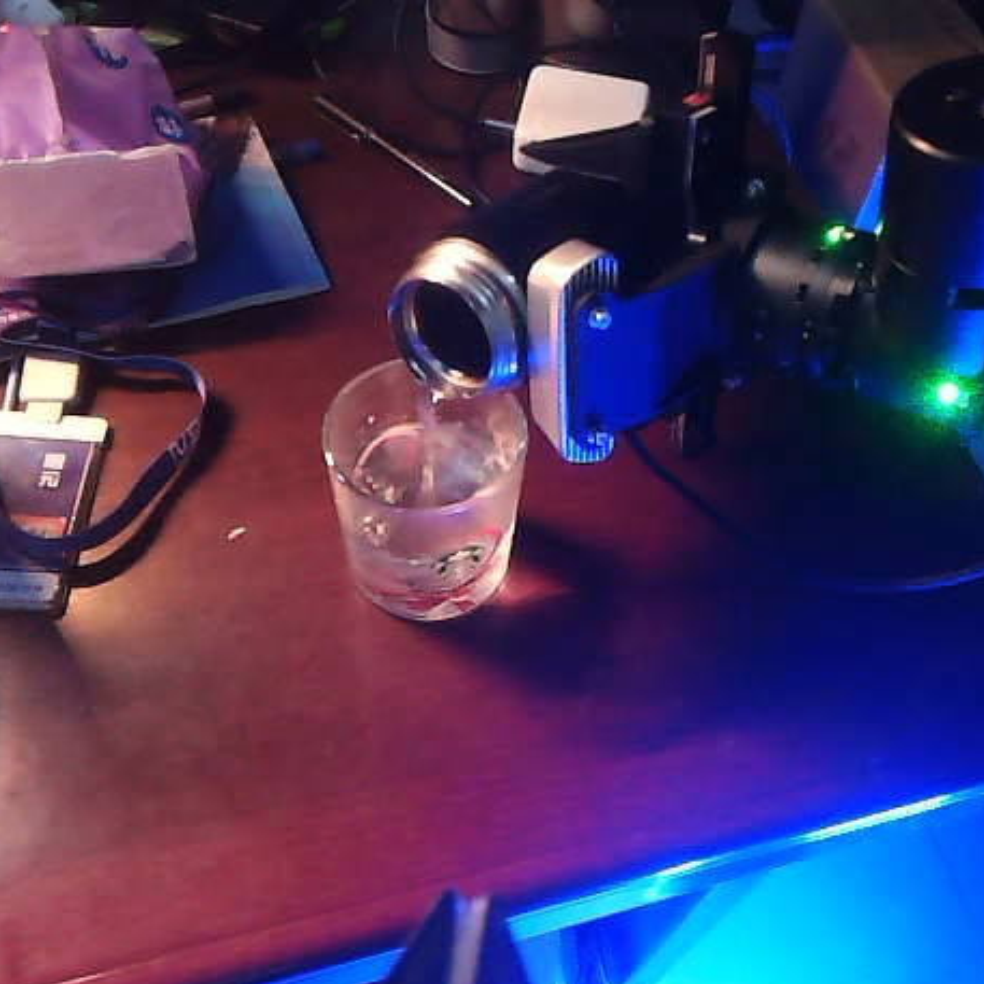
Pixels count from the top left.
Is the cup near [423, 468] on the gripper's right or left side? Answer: Relative to my fingers, the cup near [423, 468] is on my left.
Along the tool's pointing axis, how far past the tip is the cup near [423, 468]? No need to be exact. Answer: Counting only the direction the gripper points, the cup near [423, 468] is ahead of the jaw tips by 319 mm.
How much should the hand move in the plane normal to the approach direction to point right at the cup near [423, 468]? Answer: The alignment correction needed for the cup near [423, 468] in gripper coordinates is 55 mm to the left and 108 mm down.
